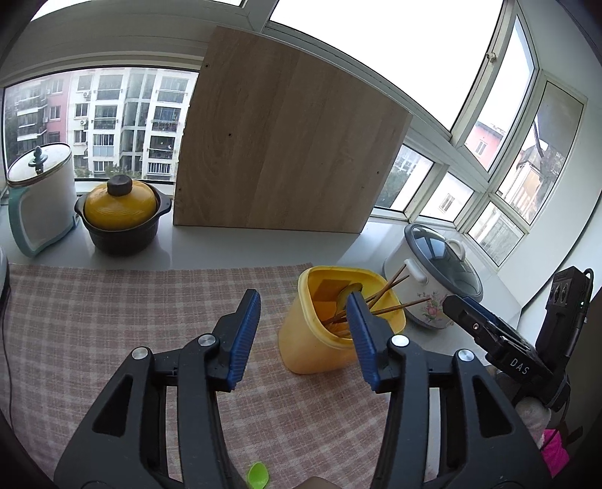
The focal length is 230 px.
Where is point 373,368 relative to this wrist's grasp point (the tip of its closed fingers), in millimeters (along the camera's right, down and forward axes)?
(25, 11, -62)

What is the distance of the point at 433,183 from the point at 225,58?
943mm

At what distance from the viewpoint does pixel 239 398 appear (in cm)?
24.8

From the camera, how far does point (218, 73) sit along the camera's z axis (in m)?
0.317

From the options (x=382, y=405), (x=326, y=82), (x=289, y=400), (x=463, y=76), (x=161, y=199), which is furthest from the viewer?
(x=463, y=76)

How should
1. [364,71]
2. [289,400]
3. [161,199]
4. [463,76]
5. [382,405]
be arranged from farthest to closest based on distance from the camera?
[463,76], [364,71], [161,199], [382,405], [289,400]

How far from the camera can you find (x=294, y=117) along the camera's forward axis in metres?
0.432

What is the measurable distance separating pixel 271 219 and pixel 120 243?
349 mm

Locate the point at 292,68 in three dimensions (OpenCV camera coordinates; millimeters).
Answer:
(-18, -328, 363)

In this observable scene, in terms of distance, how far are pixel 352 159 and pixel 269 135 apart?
0.231 m

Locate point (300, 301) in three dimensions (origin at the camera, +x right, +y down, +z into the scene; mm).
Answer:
(-1, 73, 259)

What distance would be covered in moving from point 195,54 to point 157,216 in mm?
311

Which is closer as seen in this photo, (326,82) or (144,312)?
(144,312)

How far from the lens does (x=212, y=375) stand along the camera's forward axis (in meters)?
0.063

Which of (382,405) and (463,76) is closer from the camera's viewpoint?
(382,405)

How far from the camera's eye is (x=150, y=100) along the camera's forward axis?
0.368 meters

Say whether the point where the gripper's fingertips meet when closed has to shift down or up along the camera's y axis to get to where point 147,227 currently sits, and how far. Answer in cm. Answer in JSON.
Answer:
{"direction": "up", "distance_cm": 5.1}

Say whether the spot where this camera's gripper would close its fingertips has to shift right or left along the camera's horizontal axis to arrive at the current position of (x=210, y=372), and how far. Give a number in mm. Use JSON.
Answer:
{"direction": "left", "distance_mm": 31}

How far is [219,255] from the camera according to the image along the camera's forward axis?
0.442m

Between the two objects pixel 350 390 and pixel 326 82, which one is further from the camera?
pixel 326 82

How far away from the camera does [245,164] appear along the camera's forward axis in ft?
1.474

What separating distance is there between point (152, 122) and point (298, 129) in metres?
0.344

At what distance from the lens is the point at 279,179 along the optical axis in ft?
1.652

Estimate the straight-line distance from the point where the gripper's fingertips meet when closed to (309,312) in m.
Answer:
0.120

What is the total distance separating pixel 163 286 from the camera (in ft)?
1.088

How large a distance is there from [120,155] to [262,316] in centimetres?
50.4

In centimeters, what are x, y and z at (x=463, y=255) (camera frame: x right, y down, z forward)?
(39.1, 4.5, 46.2)
